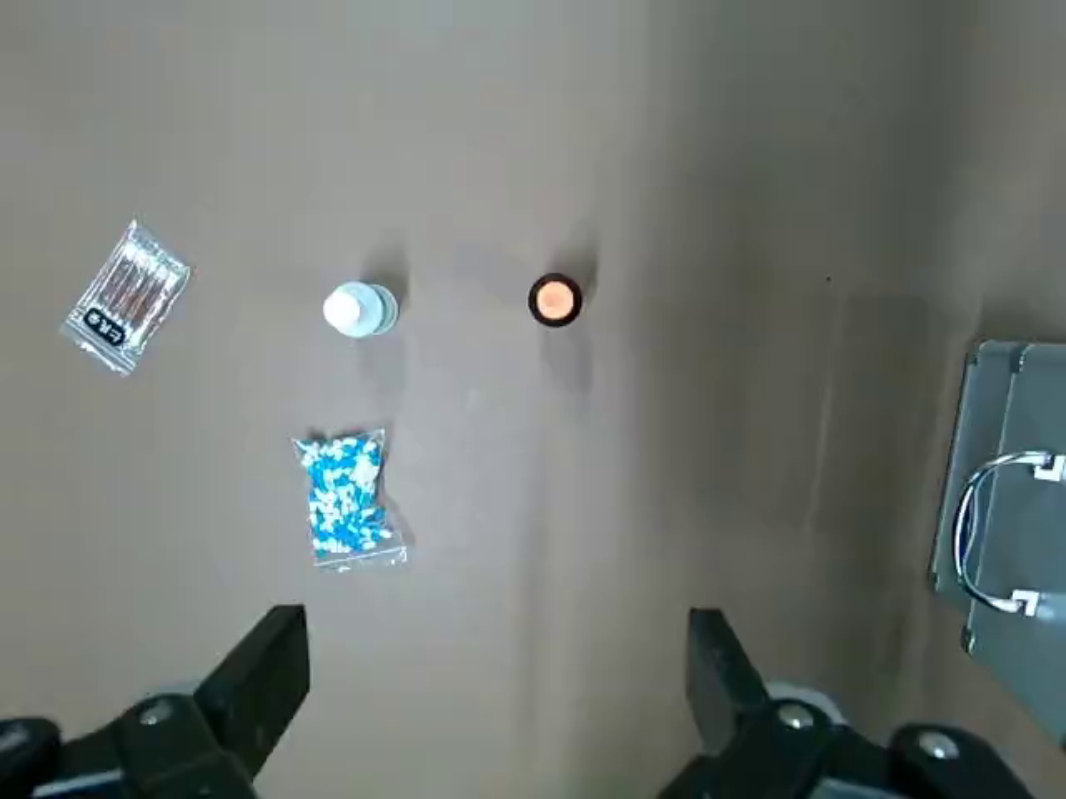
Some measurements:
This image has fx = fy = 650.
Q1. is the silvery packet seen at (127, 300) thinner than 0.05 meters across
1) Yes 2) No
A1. 2

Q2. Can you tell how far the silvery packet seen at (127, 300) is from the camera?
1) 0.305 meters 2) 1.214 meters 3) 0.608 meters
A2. 3

